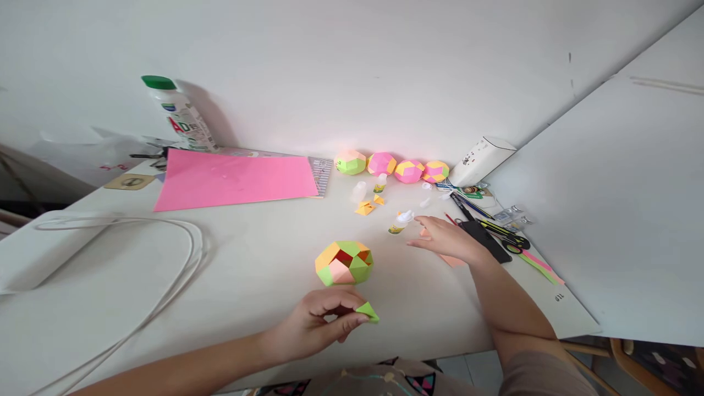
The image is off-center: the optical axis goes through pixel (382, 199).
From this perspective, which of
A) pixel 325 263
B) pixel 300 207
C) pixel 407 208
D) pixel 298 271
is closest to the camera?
pixel 325 263

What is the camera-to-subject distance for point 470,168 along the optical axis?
0.561m

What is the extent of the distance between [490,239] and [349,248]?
0.390m

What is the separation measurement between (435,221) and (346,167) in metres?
0.310

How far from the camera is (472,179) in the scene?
59.5 centimetres

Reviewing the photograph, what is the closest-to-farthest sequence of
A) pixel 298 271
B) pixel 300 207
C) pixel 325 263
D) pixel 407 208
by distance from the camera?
pixel 325 263 < pixel 298 271 < pixel 300 207 < pixel 407 208

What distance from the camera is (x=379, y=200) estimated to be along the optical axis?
483mm

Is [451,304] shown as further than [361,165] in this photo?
No

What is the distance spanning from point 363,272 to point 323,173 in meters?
0.387

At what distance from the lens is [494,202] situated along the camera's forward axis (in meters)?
0.618

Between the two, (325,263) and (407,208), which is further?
(407,208)

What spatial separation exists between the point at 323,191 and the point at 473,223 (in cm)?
43.6

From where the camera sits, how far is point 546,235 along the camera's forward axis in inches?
19.74

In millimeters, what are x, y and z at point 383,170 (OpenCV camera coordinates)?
(2, -114, 517)

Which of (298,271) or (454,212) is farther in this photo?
(454,212)

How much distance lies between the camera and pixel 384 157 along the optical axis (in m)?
0.515

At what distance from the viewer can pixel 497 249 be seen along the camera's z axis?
0.449 meters

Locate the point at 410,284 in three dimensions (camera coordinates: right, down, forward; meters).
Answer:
(0.053, 0.219, 0.341)

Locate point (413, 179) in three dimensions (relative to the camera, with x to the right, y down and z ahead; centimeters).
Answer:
(9.4, -8.4, 53.6)

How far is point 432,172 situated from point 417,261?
1.140 ft

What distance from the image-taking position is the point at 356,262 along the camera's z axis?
266mm

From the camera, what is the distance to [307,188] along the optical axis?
17.83 inches

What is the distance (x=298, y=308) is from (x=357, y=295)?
0.065m
